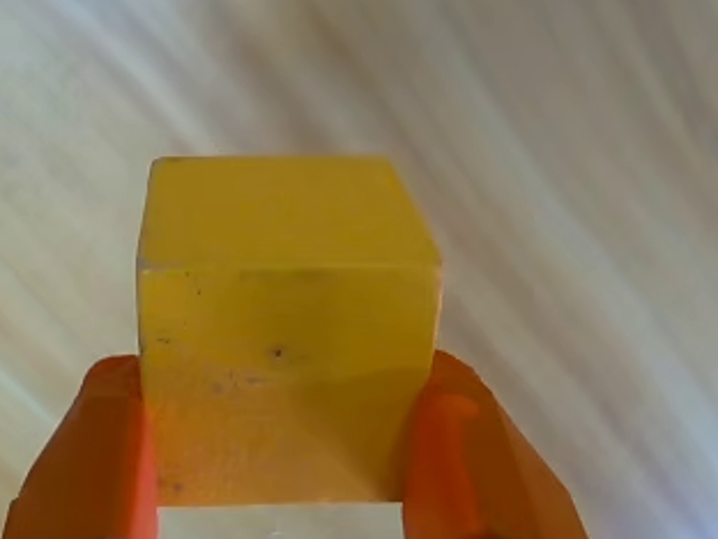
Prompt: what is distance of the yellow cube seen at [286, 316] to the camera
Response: Approx. 0.121 m.

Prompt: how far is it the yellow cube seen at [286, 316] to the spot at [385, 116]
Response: Approx. 0.117 m.

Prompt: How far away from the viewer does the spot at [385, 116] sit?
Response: Approx. 0.228 m.

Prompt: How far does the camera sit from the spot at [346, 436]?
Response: Approx. 0.132 m.

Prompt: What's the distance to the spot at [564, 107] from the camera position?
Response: Approx. 0.231 m.

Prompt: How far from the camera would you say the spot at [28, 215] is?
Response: Approx. 0.235 m.

